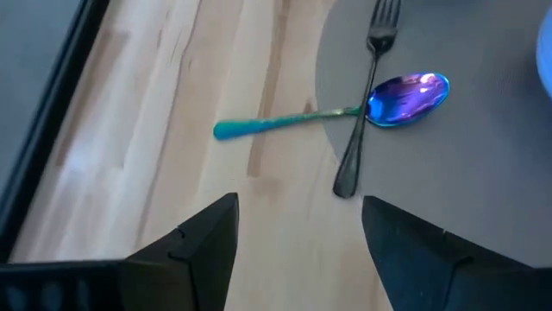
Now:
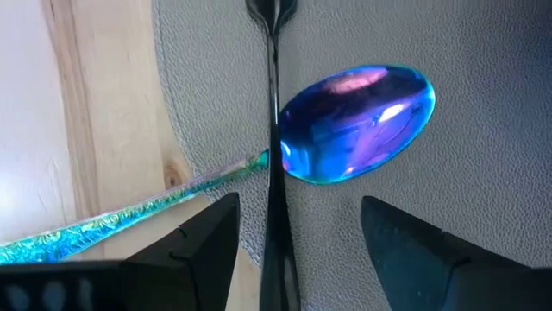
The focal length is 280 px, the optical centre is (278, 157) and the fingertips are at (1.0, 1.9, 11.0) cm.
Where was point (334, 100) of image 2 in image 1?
[399, 83]
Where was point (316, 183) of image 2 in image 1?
[380, 125]
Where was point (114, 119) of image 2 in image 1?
[290, 78]
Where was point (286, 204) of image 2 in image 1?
[362, 133]
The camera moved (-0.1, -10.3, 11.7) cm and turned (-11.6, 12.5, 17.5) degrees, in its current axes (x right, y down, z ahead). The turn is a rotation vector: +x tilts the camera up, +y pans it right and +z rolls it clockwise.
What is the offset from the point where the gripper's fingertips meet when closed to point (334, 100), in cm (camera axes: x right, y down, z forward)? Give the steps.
Match in image 1: (399, 83)
Lens distortion: small
With the camera's turn undone = (399, 83) rotated by (11.6, -12.5, -17.5) degrees = (303, 0)
Parallax in y = 0 − 100 = -100 px
Pixels from centre = 0 − 157 = -157 px
Depth = (focal length × move down − pixels from centre × move ahead) / parallax = (280 × (-10.3) − (-157) × 11.7) / (-100) = (-2884 − (-1836.9)) / (-100) = -1047.1 / (-100) = 10.5 cm
Right of the camera = (x − centre x) × depth / focal length = (334 − 278) × 10.5 / 280 = 2.1 cm
Down from the camera = (y − centre y) × depth / focal length = (100 − 157) × 10.5 / 280 = -2.1 cm
From the fingertips = (right, down, depth) − fingertips = (2.1, -2.1, 10.5) − (1.0, 1.9, 11.0) = (1.1, -4.0, -0.5) cm
Would closing now pinch that exact spot? no
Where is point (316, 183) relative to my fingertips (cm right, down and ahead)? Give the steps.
Match in image 1: (380, 125)
Lens distortion: small
With the camera's turn undone = (380, 125) rotated by (11.6, -12.5, -17.5) degrees = (296, 48)
Parallax in y = 48 − 183 = -135 px
Pixels from centre = 48 − 157 = -109 px
Depth = (focal length × move down − pixels from centre × move ahead) / parallax = (280 × (-10.3) − (-109) × 11.7) / (-135) = (-2884 − (-1275.3)) / (-135) = -1608.7 / (-135) = 11.9 cm
Right of the camera = (x − centre x) × depth / focal length = (316 − 278) × 11.9 / 280 = 1.6 cm
Down from the camera = (y − centre y) × depth / focal length = (183 − 157) × 11.9 / 280 = 1.1 cm
From the fingertips = (right, down, depth) − fingertips = (1.6, 1.1, 11.9) − (1.0, 1.9, 11.0) = (0.6, -0.8, 0.9) cm
Would closing now pinch that exact spot? maybe
